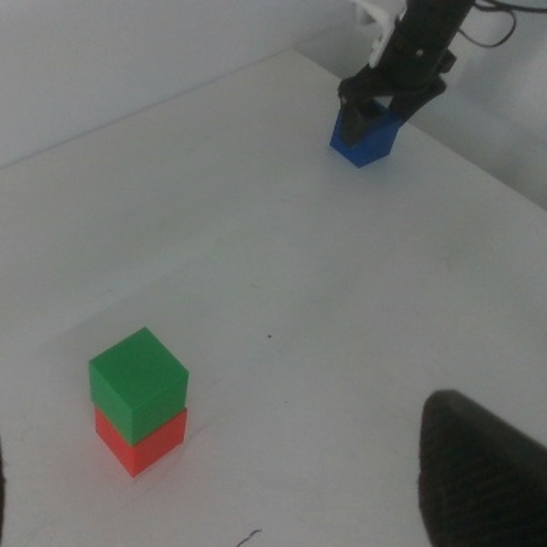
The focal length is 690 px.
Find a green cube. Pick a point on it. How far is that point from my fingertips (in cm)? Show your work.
Where the fingertips would meet: pixel (216, 453), depth ≈ 11.9 cm
Green cube: pixel (139, 377), depth ≈ 46.8 cm
Ahead = object depth − fingertip depth = 46.8 − 11.9 = 34.9 cm
Right of the fingertips ≈ -4.1 cm
Down from the fingertips ≈ 3.9 cm
Straight-line distance = √(ahead² + right² + down²) = √(34.9² + (-4.1)² + 3.9²) = 35.4 cm
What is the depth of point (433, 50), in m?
0.645
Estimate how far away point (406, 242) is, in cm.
73.6
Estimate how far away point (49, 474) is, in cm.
53.6
